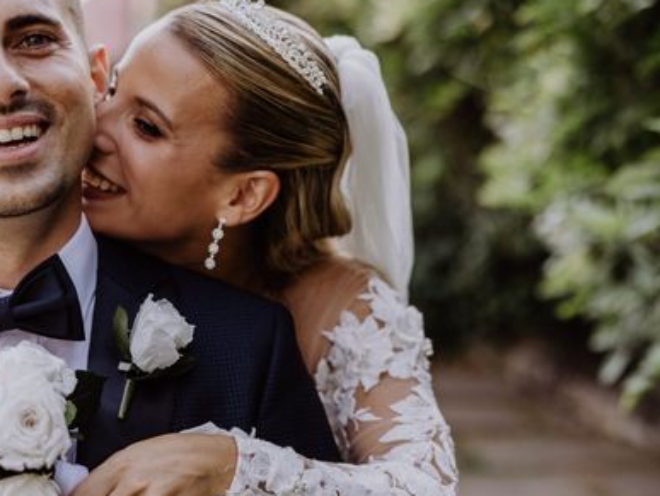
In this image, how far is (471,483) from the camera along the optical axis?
18.8 feet

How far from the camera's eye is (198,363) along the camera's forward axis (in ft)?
6.47

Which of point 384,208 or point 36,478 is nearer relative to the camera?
point 36,478

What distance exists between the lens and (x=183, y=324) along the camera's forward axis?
6.24ft

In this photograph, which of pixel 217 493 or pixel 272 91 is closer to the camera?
pixel 217 493

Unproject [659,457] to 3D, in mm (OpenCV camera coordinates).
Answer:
(1821, 1160, 6238)

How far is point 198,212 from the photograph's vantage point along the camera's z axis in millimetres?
2325

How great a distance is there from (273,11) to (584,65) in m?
2.09

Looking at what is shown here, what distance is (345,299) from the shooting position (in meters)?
2.43

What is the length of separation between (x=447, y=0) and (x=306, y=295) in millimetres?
2900

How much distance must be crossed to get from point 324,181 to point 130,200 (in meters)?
0.46

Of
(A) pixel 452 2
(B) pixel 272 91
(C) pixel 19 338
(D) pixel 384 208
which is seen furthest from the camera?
(A) pixel 452 2

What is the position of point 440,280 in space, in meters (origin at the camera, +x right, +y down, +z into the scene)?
(0.80, 0.23, 8.09)

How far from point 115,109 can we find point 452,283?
5.83 meters

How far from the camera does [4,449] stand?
5.09 feet

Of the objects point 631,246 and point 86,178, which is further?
point 631,246

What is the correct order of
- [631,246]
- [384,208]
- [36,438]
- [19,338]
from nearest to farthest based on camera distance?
[36,438] < [19,338] < [384,208] < [631,246]

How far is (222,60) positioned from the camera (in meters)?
2.27

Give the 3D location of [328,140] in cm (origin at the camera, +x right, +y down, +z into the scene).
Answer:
(0, -23, 242)

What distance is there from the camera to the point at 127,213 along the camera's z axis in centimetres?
224

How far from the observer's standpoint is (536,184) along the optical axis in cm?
463

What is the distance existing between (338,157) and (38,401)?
1073 millimetres

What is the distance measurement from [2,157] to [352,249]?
1.09m
